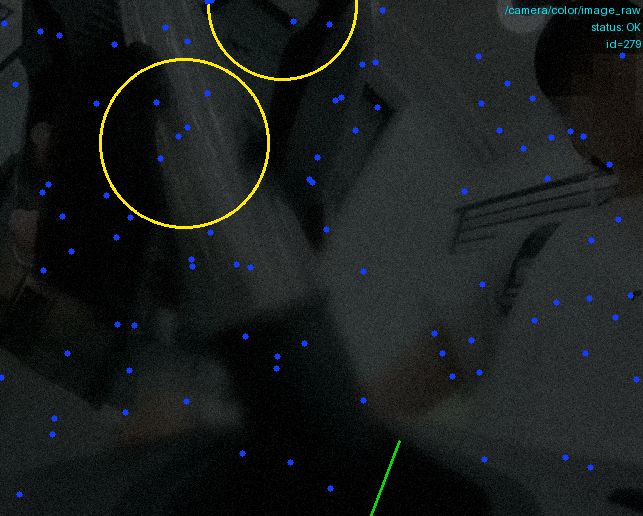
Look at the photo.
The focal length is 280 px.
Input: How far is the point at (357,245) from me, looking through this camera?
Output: 2.74 metres
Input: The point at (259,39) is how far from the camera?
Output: 2.90 metres
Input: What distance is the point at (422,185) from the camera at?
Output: 3.23 metres
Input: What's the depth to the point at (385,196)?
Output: 2.96 metres
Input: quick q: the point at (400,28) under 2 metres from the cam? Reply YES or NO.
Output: NO
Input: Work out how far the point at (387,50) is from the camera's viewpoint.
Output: 3.20 metres
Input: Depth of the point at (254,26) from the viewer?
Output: 2.88 metres
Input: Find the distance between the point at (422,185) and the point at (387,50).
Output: 1.87 metres
